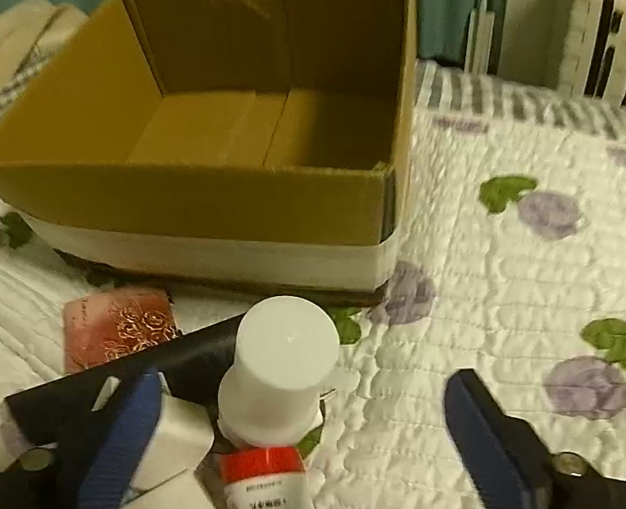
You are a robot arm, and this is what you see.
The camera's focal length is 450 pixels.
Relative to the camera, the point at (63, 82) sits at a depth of 24.3cm.
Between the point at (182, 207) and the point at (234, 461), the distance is 10.8cm.
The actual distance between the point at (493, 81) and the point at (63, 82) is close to 34.7cm.
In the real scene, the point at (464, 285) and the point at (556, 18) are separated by 164.9cm, point to point.
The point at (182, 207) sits 18.3cm from the camera.
